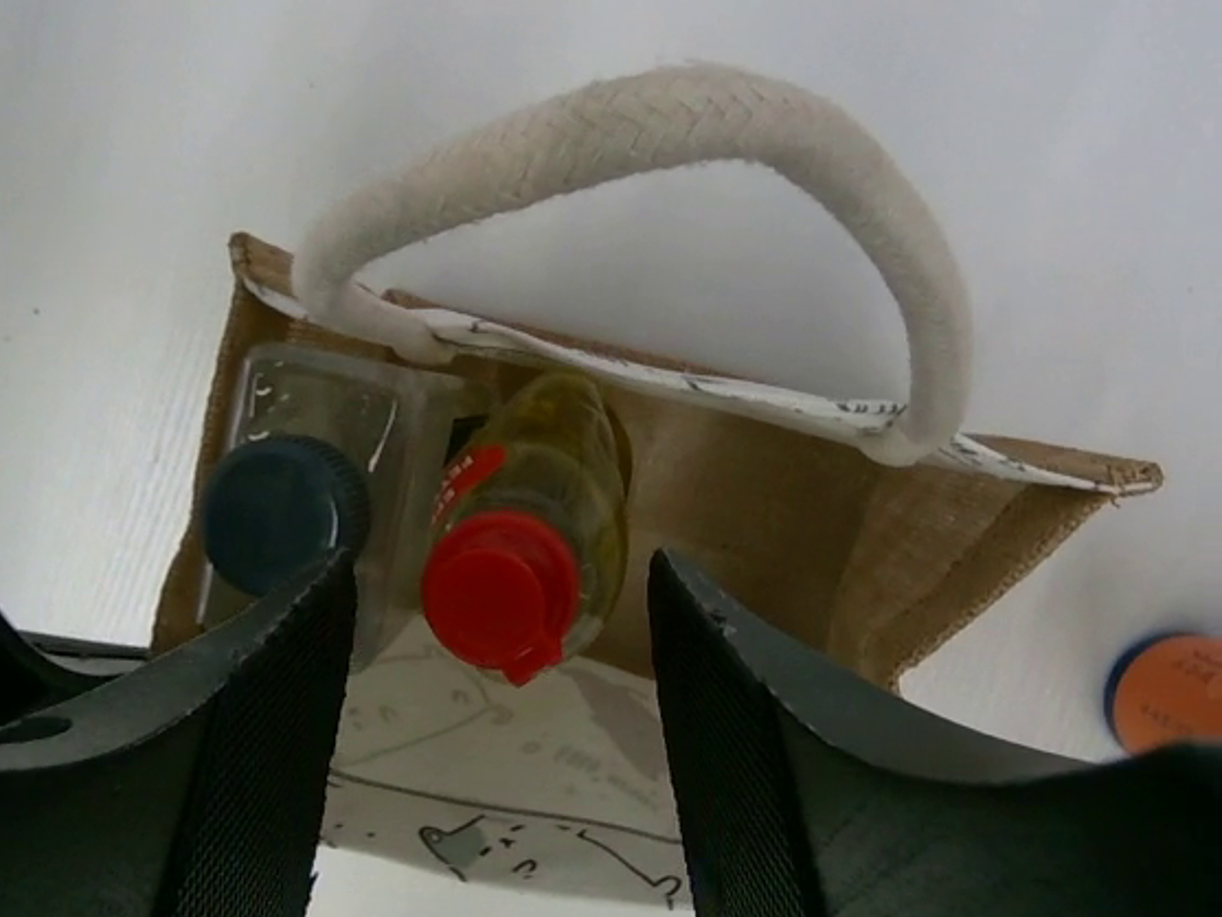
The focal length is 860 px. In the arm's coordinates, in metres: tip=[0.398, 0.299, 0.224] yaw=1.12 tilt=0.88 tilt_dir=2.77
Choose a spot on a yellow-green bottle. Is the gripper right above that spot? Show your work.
Yellow-green bottle: at (523, 580)
Where the gripper would land: (498, 559)
Offset right in the image ≈ 0.004 m
Offset up in the image ≈ -0.004 m
Image right, in the arm's axes = (cos(yaw), sin(yaw)) = (cos(1.12), sin(1.12)) = (0.436, 0.900)
Image up, in the arm's axes = (-sin(yaw), cos(yaw)) = (-0.900, 0.436)
Move = offset right × image right + offset up × image up = 0.004 × (0.436, 0.900) + (-0.004) × (-0.900, 0.436) = (0.005, 0.002) m
Goal = tip + move = (0.398, 0.299) + (0.005, 0.002) = (0.403, 0.301) m
Distance to move = √(0.005² + 0.002²) = 0.005 m
Lined up (within 0.02 m)? 0.005 < 0.02, so yes
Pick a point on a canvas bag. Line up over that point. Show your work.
Canvas bag: at (468, 777)
Where the gripper would land: (498, 559)
Offset right in the image ≈ -0.019 m
Offset up in the image ≈ -0.074 m
Image right, in the arm's axes = (cos(yaw), sin(yaw)) = (cos(1.12), sin(1.12)) = (0.436, 0.900)
Image up, in the arm's axes = (-sin(yaw), cos(yaw)) = (-0.900, 0.436)
Move = offset right × image right + offset up × image up = -0.019 × (0.436, 0.900) + (-0.074) × (-0.900, 0.436) = (0.058, -0.049) m
Goal = tip + move = (0.398, 0.299) + (0.058, -0.049) = (0.456, 0.250) m
Distance to move = √(0.058² + (-0.049)²) = 0.076 m
Lined up already (within 0.02 m)? 0.076 ≥ 0.02, so no
